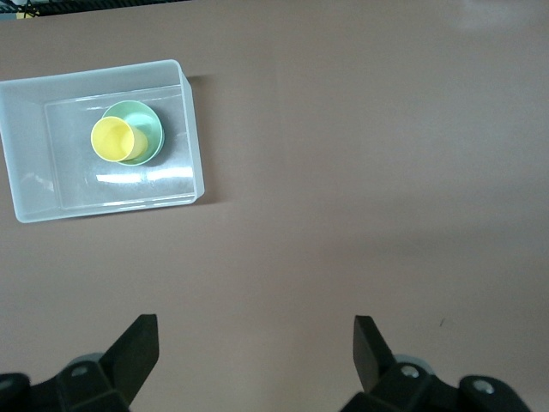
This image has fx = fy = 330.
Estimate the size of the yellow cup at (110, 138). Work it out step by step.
Actual span ≈ 8.7 cm
Opposite edges: (93, 127), (138, 155)
Span in pixels = √((138 − 93)² + (155 − 127)²) = 53 px
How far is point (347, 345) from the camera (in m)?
0.681
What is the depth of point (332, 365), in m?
0.685
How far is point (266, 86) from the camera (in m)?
0.642
